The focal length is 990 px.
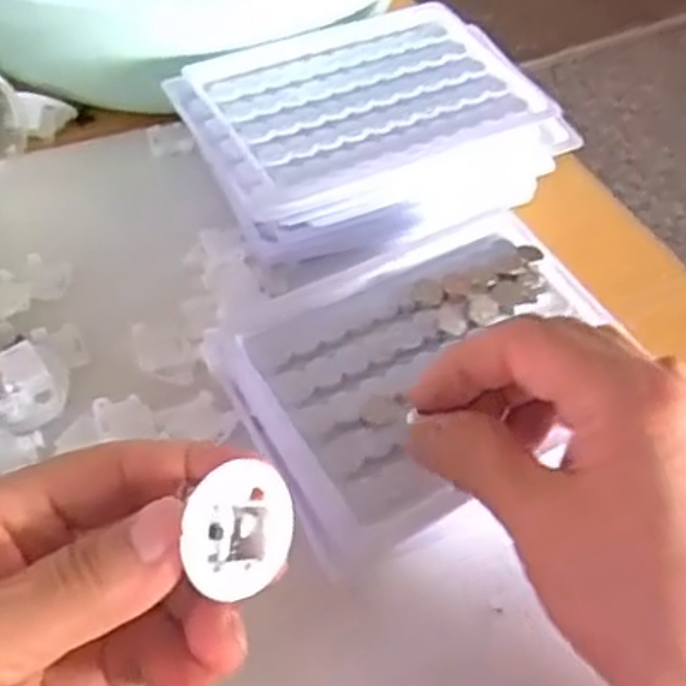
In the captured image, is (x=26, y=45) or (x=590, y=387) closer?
(x=590, y=387)

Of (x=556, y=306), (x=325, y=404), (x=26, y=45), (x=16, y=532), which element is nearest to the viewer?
(x=16, y=532)

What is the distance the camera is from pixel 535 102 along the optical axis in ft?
1.35

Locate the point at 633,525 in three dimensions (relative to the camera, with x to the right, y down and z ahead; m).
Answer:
(0.070, 0.044, 0.240)

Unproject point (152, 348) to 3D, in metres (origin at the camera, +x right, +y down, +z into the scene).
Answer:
(-0.073, 0.002, 0.374)

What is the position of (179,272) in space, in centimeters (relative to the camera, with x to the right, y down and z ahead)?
(-6.7, -2.9, 40.0)

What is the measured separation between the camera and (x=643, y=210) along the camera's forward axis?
1.48 m

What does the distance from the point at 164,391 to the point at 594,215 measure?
22.8 cm

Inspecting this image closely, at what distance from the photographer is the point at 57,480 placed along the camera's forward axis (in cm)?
24.6

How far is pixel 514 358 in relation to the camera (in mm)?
273

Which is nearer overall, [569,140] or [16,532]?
[16,532]

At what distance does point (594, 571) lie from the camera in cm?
24.4

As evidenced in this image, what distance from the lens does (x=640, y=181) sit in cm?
153.8

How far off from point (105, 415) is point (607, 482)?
18.2 cm

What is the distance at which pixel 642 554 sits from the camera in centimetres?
23.7

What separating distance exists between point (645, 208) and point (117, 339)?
1.24m

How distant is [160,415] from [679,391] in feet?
0.60

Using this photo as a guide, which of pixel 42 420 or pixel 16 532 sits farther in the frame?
pixel 42 420

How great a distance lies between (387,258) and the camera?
1.296 ft

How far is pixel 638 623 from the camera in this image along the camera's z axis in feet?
0.78

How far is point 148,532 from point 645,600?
4.70 inches

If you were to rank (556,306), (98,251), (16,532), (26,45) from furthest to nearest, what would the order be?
(26,45) > (98,251) > (556,306) > (16,532)

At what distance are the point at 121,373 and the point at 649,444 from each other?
198mm
